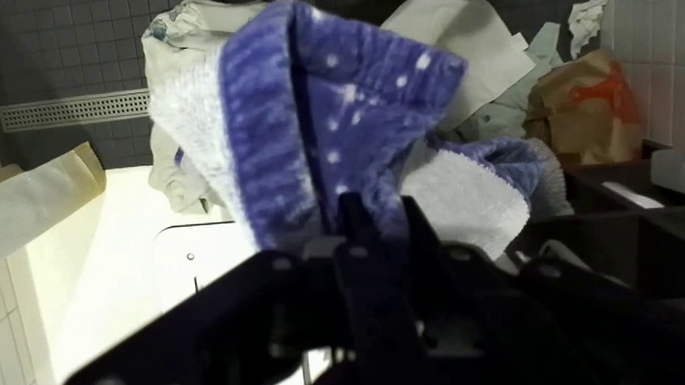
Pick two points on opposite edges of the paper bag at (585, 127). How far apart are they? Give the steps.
Physical size ≈ 20.6 cm
Opposite edges: (559, 67), (601, 162)
Size in the image = √((601 − 559)² + (162 − 67)²) = 104 px
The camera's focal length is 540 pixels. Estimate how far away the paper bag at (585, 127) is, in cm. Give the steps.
Distance = focal length × physical size / size in the image = 540 × 20.6 / 104 = 107.0 cm
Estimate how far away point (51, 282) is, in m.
1.55
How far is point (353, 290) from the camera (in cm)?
10.7
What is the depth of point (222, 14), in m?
1.30
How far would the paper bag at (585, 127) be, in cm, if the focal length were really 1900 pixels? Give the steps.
Distance = focal length × physical size / size in the image = 1900 × 20.6 / 104 = 376.3 cm
